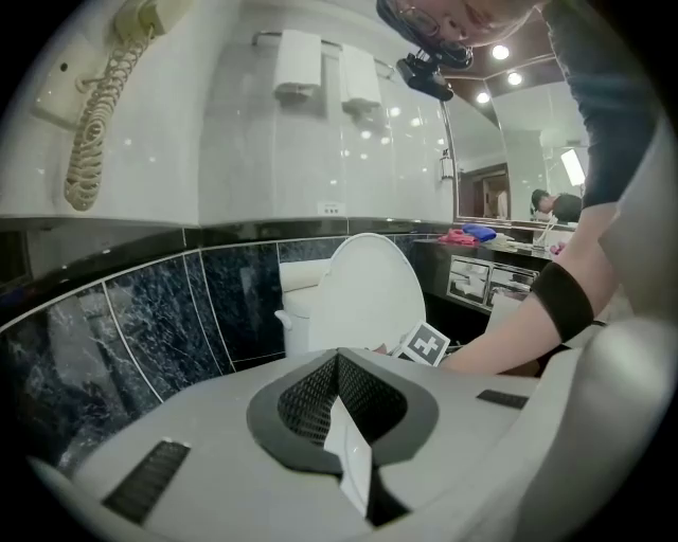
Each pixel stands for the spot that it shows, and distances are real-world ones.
Measured point to point, the spot at pixel (242,218) and the spot at pixel (260,182) are twelve centimetres apart.
Measured point to point, the spot at pixel (410,150) and the spot at pixel (280,290) are seventy-nine centimetres apart.
Measured point to point, the spot at pixel (444,159) and the spot at pixel (466,266) are fifty-seven centimetres apart.
Between the spot at pixel (444,159) and the spot at pixel (466,266), the greater distance from the camera belongs to the spot at pixel (444,159).
The distance from the camera to the spot at pixel (410,150) comes out to fifty-eight centimetres.
